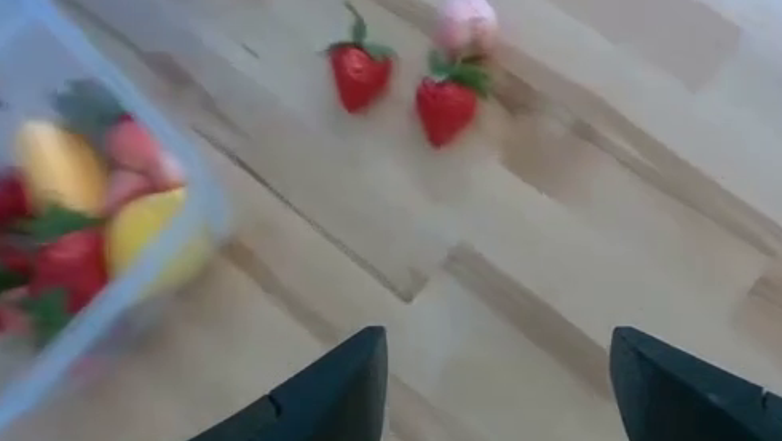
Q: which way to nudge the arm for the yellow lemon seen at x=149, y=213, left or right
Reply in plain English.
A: In this image, the yellow lemon seen at x=149, y=213 sits on the gripper's left.
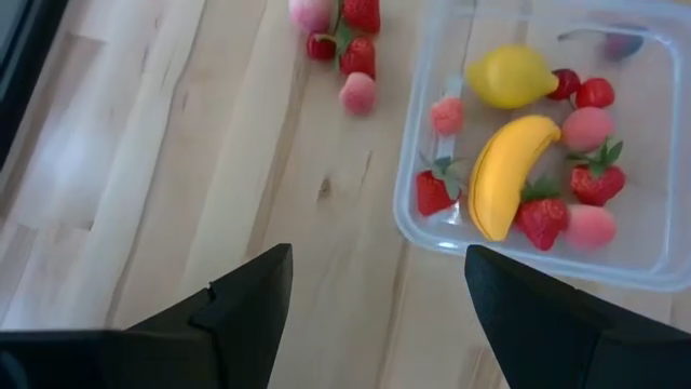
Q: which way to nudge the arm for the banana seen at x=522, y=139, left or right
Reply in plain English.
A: In this image, the banana seen at x=522, y=139 sits on the gripper's right.
